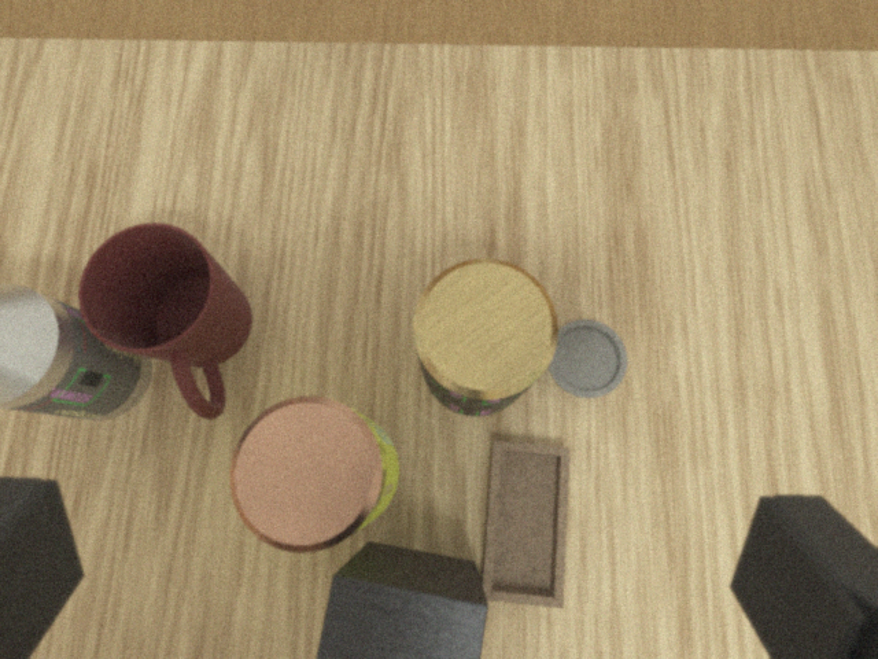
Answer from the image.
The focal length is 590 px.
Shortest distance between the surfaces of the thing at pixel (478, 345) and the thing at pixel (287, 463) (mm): 40
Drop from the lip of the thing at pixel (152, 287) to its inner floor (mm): 76
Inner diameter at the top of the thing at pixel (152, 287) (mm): 72
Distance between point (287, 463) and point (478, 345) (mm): 109
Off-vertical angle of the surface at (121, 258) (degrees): 3
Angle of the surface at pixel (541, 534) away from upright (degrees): 90
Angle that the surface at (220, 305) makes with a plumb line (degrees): 3
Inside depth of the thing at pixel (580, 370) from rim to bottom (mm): 6
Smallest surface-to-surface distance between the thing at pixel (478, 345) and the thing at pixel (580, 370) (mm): 11
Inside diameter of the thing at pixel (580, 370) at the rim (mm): 45
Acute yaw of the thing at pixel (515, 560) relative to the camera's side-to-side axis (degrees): 85
